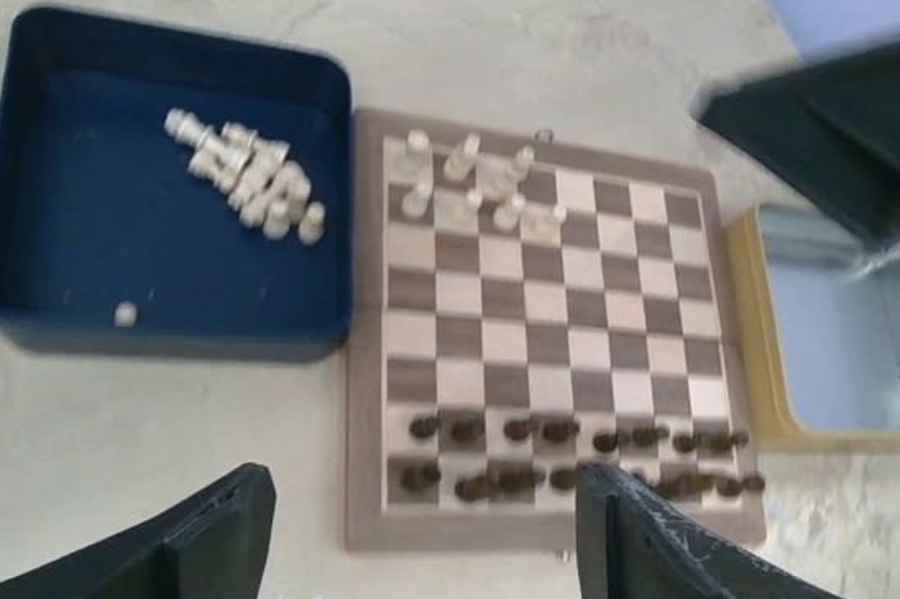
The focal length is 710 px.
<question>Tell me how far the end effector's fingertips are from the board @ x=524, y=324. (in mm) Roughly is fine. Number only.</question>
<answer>321</answer>
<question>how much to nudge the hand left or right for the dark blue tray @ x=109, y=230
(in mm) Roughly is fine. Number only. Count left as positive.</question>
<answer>+204</answer>
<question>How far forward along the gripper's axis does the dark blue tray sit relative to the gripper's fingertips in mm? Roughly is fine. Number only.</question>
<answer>253</answer>
